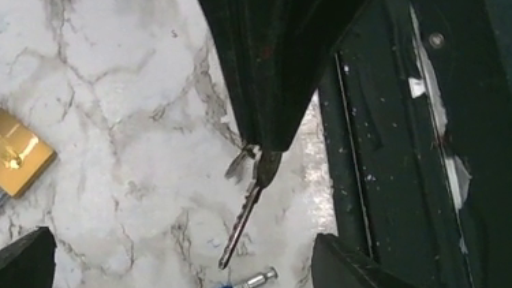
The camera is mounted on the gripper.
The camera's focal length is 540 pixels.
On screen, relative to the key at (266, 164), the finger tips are lower.
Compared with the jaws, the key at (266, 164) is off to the right.
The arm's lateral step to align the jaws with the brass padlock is 14.1 cm to the left.
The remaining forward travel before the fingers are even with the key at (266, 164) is 2.9 cm.
